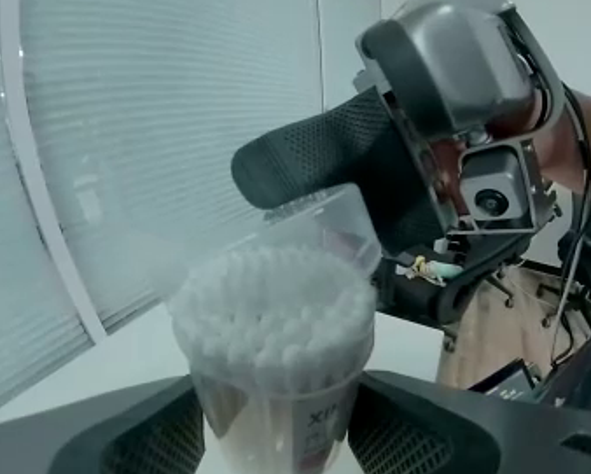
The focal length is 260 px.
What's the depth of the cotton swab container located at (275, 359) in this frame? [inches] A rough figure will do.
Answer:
About 2in.
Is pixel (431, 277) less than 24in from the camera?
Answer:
No.
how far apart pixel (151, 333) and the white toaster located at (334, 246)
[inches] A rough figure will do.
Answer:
I can't spot any white toaster.
